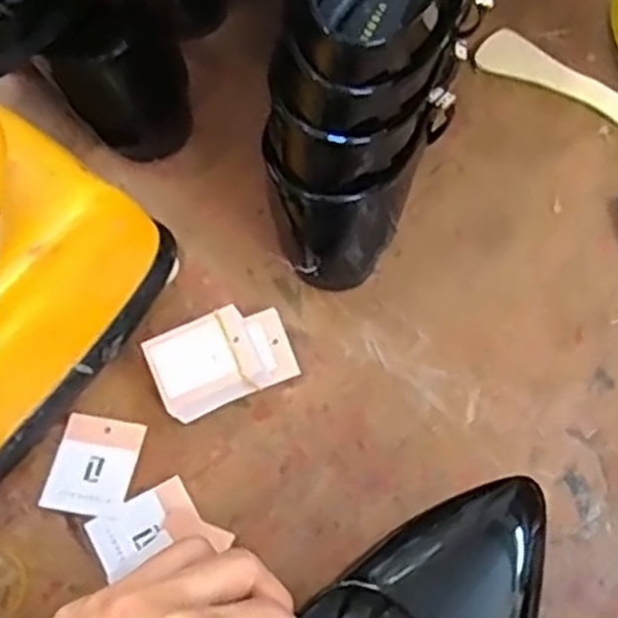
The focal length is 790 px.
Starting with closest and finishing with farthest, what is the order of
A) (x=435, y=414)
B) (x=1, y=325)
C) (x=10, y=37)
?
(x=1, y=325) → (x=435, y=414) → (x=10, y=37)

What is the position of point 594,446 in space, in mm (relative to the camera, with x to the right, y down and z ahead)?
(148, 71, 385)

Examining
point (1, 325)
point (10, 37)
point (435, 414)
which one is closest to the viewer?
point (1, 325)

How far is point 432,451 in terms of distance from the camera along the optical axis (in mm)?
395

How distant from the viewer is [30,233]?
1.218ft

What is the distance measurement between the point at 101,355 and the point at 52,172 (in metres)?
0.093

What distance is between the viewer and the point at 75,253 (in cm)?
38.5

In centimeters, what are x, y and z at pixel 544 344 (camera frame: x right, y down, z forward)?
(12.7, 1.9, 41.0)

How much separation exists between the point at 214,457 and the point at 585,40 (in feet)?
1.105

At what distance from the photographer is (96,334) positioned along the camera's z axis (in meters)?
0.415

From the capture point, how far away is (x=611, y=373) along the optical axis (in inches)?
15.78

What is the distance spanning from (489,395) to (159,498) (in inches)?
6.85

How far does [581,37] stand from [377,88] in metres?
0.195

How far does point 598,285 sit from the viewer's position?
419mm

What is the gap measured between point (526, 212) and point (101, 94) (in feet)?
0.759

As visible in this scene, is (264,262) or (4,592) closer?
(4,592)

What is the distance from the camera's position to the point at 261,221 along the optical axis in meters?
0.455

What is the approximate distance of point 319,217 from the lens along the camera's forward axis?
40.0 centimetres

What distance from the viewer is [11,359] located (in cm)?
37.4

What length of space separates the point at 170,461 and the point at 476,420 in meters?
0.157

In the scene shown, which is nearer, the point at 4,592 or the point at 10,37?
the point at 4,592

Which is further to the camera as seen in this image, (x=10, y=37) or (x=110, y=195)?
(x=10, y=37)

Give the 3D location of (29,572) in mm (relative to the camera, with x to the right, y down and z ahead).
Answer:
(-132, 128, 395)
